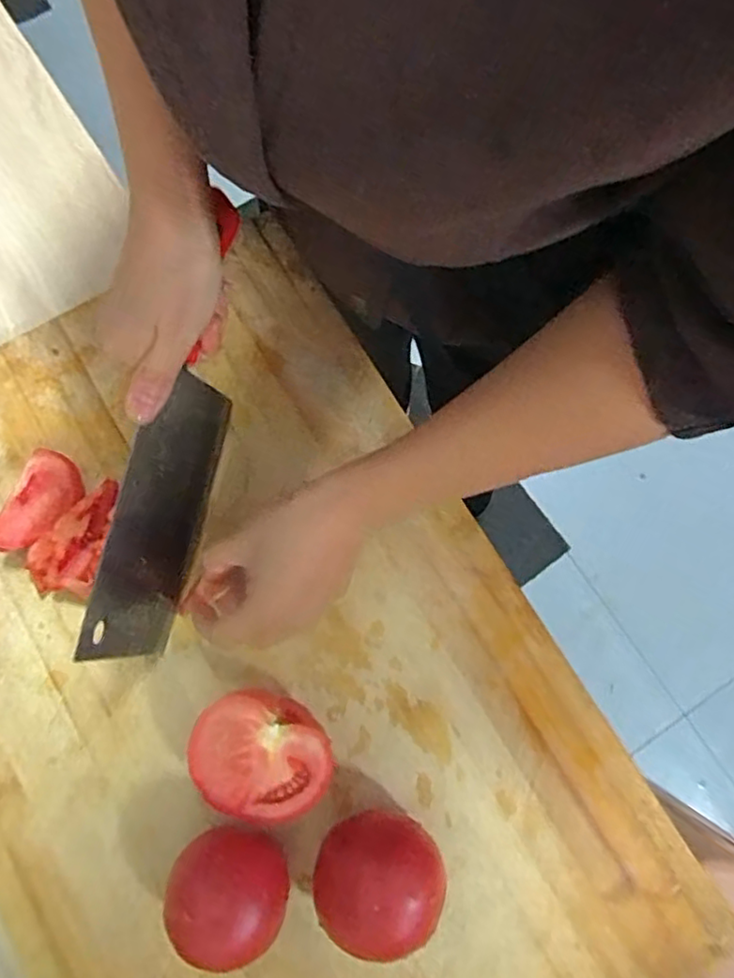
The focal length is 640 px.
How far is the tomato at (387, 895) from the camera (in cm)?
35.0
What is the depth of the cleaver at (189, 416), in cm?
37.6
